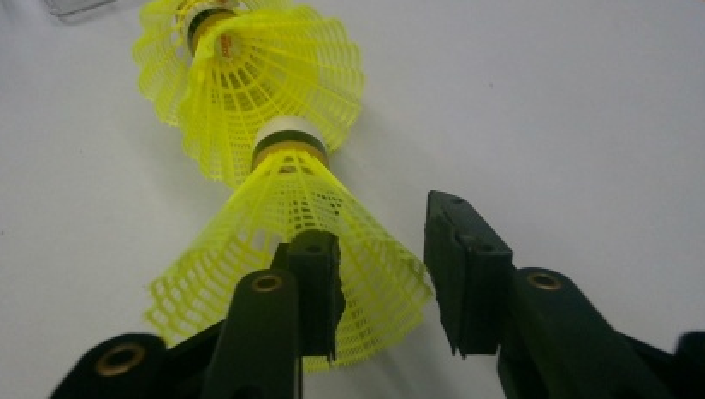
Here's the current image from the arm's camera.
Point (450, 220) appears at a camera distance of 8.3 cm.
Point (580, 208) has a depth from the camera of 14.3 cm.
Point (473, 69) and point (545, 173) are 6.5 cm apart.
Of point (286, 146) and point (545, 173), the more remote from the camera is point (545, 173).
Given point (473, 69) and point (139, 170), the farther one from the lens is point (473, 69).
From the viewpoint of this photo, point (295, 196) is 9.0 cm away.
